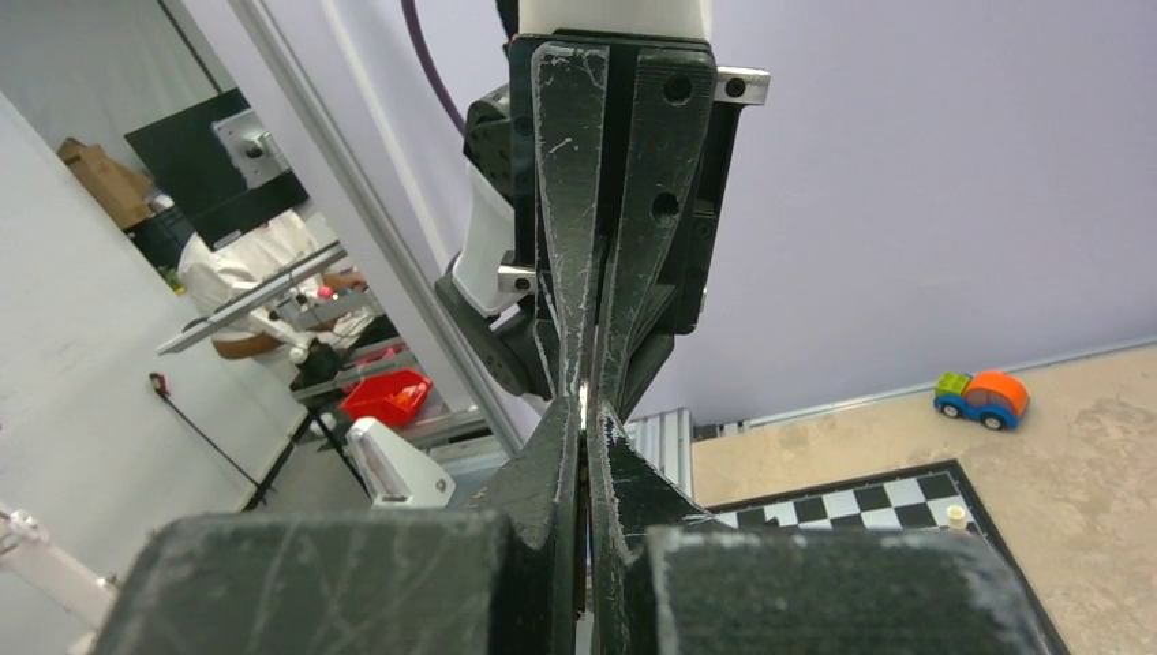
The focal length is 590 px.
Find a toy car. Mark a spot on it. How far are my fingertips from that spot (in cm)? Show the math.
Where the fingertips would meet: at (581, 440), depth: about 14.8 cm
Toy car: at (985, 396), depth: about 72.4 cm
Forward = object depth - fingertip depth = 72.4 - 14.8 = 57.6 cm
Right of the fingertips: about 49.1 cm
Down from the fingertips: about 4.9 cm
Distance = sqrt(forward^2 + right^2 + down^2) = sqrt(57.6^2 + 49.1^2 + 4.9^2) = 75.8 cm
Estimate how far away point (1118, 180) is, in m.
0.694
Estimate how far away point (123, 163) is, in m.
2.774
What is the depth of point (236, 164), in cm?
104.9
